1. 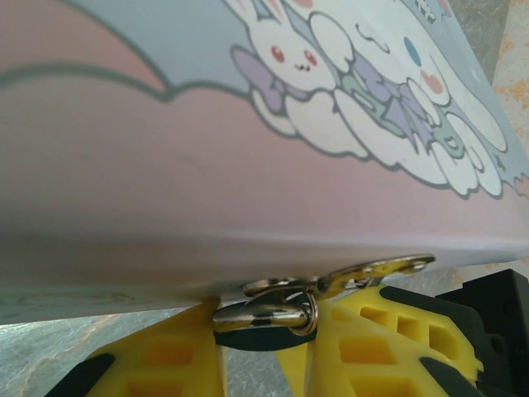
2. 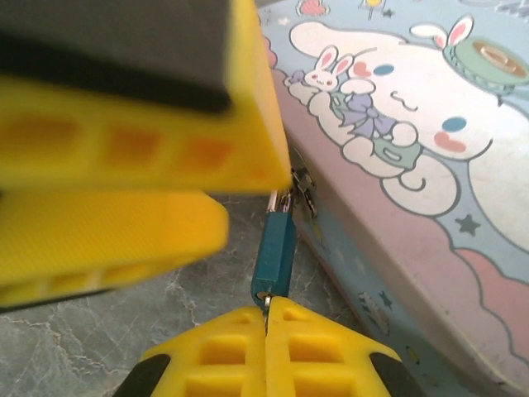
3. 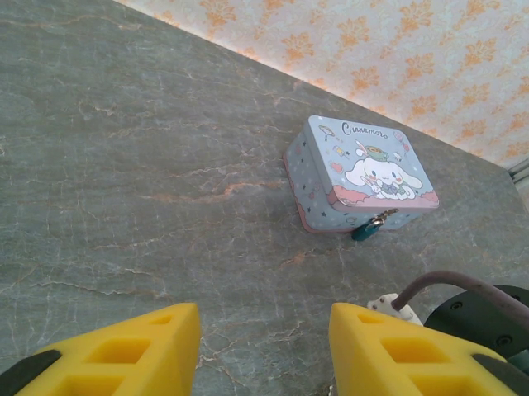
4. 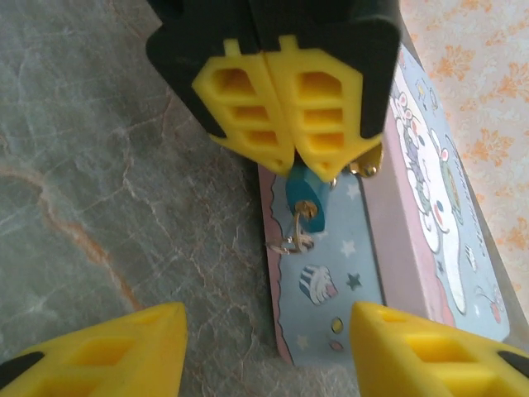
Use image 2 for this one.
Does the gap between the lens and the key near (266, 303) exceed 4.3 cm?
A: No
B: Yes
B
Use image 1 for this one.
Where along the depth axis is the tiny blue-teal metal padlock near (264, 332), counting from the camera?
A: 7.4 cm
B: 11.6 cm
A
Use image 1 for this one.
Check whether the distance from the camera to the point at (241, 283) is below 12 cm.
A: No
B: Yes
B
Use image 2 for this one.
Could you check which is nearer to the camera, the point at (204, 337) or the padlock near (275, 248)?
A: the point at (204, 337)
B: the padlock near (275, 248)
A
